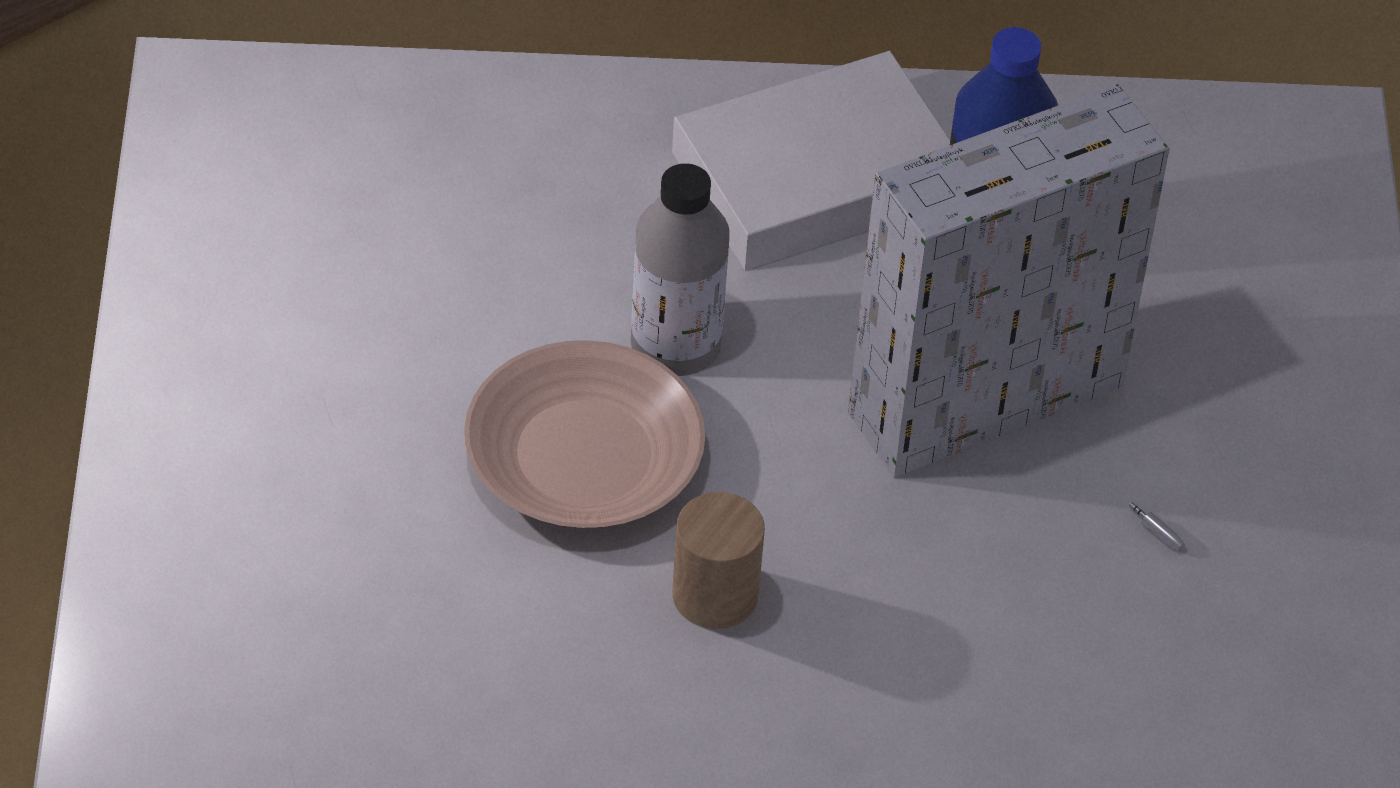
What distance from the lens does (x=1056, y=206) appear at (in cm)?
241.9

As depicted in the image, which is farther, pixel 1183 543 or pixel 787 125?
pixel 787 125

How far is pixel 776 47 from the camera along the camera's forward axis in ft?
12.343

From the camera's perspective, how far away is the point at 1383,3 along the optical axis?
383.4 cm

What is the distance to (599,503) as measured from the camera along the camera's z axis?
252.0 centimetres

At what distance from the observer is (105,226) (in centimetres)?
358.8

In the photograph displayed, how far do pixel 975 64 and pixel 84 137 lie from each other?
802mm

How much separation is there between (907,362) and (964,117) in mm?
184

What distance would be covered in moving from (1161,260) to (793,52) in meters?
1.130

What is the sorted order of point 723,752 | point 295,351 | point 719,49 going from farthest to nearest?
point 719,49 → point 295,351 → point 723,752

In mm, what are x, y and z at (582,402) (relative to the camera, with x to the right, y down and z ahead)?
(-73, 5, 2570)

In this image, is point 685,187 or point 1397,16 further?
point 1397,16

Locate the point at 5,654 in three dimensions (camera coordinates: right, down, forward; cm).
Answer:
(-55.2, 20.7, 329.6)

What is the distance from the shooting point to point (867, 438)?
2.564 meters

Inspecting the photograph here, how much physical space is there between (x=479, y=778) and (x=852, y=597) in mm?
259

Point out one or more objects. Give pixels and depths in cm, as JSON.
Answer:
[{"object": "box", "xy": [1004, 278], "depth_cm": 244.7}, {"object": "plug", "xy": [1159, 528], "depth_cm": 252.2}]

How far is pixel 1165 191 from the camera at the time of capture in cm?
271.1

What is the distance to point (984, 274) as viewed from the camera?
2.433 meters
